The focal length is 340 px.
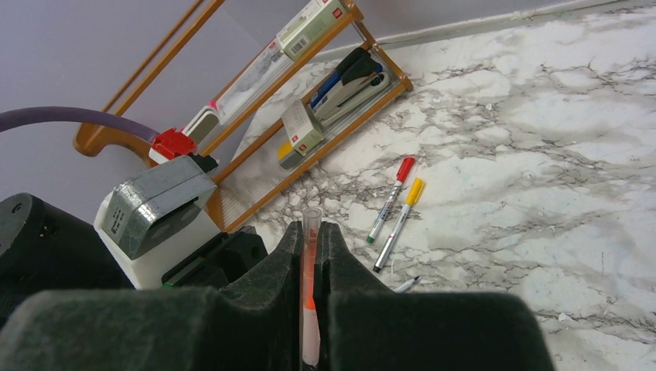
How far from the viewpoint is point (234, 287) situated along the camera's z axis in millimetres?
78

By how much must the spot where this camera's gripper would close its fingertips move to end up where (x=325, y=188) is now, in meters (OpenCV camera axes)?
(-0.002, -0.016, 0.448)

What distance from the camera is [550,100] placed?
0.42 m

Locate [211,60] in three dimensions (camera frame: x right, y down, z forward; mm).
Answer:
(-292, -312, 819)

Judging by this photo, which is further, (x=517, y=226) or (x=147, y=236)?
(x=517, y=226)

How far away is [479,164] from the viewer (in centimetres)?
44.0

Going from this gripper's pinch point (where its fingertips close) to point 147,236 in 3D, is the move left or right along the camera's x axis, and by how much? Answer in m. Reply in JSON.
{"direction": "left", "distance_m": 0.076}

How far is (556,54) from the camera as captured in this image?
44.4 centimetres

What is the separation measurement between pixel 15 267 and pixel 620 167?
1.631 feet

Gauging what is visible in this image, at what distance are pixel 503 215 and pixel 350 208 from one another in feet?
0.74

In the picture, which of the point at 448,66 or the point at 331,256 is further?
the point at 448,66

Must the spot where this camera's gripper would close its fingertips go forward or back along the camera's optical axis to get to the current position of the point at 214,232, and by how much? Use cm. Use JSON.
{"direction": "forward", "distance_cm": 6.1}

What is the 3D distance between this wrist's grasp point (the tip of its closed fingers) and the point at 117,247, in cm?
9.7

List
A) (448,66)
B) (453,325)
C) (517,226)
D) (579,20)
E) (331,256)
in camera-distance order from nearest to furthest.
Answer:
(453,325) < (331,256) < (517,226) < (579,20) < (448,66)

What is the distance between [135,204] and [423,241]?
369mm

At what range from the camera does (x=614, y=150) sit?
35.4 centimetres

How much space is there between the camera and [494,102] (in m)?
0.47

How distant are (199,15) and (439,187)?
0.42 metres

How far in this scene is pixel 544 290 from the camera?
33.8cm

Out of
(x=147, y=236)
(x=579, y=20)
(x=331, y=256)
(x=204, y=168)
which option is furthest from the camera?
(x=579, y=20)

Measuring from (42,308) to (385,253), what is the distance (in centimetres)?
44.6

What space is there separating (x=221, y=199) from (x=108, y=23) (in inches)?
16.49

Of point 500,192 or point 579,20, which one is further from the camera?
point 579,20

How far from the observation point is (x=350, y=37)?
2.388 feet

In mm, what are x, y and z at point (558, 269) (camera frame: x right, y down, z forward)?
(232, 83, 338)

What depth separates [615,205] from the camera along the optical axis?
33.3 centimetres

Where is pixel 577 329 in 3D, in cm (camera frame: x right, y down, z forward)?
(23.0, 13.2, 30.9)
